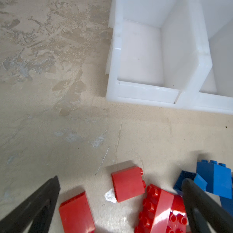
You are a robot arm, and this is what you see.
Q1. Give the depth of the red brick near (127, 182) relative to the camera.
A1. ~17.2 cm

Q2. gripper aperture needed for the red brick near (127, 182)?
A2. ~4.0 cm

